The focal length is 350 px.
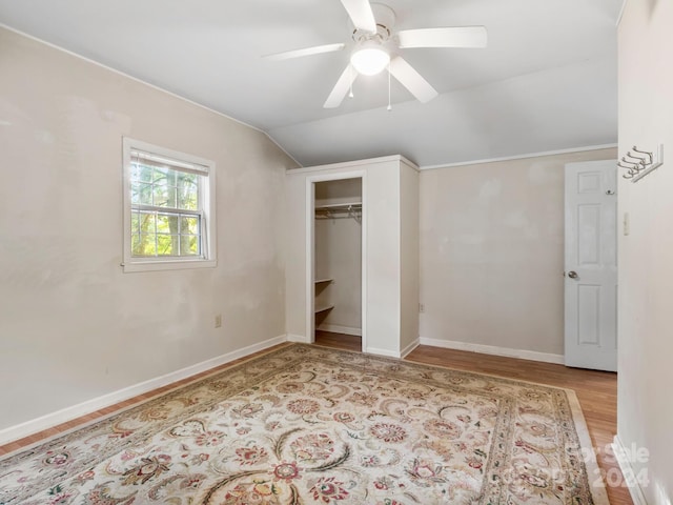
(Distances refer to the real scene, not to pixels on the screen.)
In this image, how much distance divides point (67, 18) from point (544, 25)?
9.55ft

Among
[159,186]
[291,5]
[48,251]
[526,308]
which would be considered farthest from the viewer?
[526,308]

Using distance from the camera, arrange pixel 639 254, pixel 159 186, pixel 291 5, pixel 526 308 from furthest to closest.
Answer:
1. pixel 526 308
2. pixel 159 186
3. pixel 291 5
4. pixel 639 254

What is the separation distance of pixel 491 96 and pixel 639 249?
1.97 m

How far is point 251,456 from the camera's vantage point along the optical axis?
6.67 feet

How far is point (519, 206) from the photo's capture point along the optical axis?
12.6ft

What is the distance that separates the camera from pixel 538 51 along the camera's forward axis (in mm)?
2465

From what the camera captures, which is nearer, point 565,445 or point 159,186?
point 565,445

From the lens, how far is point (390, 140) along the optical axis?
3941mm

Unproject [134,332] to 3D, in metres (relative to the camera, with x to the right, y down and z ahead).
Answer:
(-1.66, 0.66, 2.89)

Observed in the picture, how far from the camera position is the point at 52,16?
2.12m

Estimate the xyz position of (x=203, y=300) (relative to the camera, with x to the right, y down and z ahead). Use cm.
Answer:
(-131, 47, 346)

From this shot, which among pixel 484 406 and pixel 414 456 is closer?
pixel 414 456

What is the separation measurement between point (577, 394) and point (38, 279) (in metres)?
4.11

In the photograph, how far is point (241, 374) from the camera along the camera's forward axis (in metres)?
3.32

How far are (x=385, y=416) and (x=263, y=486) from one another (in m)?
1.02

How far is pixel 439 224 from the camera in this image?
14.1 ft

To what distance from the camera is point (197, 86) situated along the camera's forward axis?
9.92ft

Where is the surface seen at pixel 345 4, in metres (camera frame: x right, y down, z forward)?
(0.04, -1.12, 1.60)

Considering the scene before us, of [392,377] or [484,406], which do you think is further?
[392,377]

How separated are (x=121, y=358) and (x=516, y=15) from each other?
11.9 feet

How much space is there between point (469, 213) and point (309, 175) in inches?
77.1

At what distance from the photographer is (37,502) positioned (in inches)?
66.0
